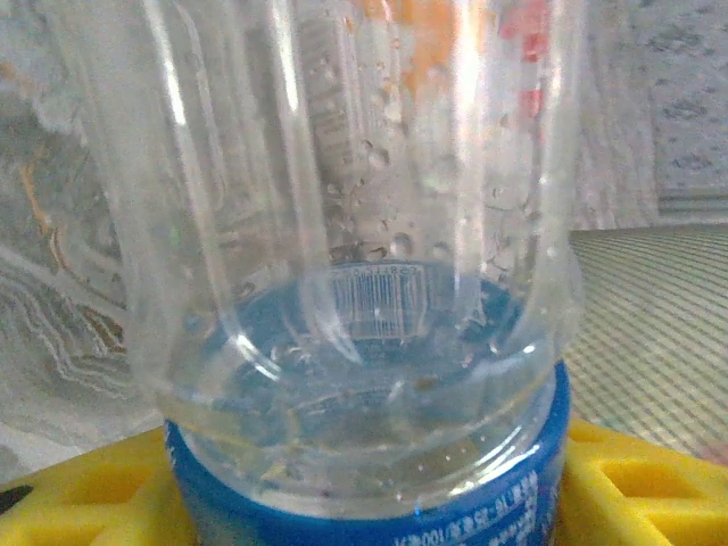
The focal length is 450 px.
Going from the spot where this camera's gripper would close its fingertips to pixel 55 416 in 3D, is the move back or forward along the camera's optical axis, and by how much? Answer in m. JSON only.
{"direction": "forward", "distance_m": 0.021}

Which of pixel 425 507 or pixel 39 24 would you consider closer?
pixel 425 507

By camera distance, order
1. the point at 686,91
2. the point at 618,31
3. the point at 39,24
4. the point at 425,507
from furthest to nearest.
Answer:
1. the point at 686,91
2. the point at 618,31
3. the point at 39,24
4. the point at 425,507

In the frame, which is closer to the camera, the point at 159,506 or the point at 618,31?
the point at 159,506

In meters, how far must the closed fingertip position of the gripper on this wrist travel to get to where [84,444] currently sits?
0.083

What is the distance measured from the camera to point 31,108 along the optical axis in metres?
0.105

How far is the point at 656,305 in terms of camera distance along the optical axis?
0.475 ft

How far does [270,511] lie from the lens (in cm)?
5.4

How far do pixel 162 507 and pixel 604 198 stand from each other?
0.474 m

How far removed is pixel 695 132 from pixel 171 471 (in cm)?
72.8

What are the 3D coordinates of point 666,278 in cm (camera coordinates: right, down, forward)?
(10.1, 0.2, 15.0)

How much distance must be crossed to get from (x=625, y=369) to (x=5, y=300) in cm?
17.0

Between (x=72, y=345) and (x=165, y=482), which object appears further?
(x=72, y=345)

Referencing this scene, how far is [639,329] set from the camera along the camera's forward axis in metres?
0.143

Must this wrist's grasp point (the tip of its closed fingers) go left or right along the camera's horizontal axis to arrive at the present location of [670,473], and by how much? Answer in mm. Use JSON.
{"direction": "right", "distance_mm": 46}

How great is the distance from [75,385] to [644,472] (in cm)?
12.9

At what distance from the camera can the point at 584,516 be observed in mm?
71

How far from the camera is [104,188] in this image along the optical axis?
0.118 metres

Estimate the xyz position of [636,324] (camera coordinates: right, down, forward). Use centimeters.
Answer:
(8.7, 1.7, 14.4)

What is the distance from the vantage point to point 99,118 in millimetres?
117

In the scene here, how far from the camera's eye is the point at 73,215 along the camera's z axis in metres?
0.113

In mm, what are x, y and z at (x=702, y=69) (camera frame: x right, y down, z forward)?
(378, -231, 501)

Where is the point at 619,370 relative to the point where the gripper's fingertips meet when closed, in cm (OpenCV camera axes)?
(7.7, -0.5, 4.6)

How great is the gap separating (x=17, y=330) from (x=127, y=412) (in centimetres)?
3.6

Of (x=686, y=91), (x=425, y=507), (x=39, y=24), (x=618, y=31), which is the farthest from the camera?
(x=686, y=91)

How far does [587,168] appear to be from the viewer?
1.305ft

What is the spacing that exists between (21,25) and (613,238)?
0.202 metres
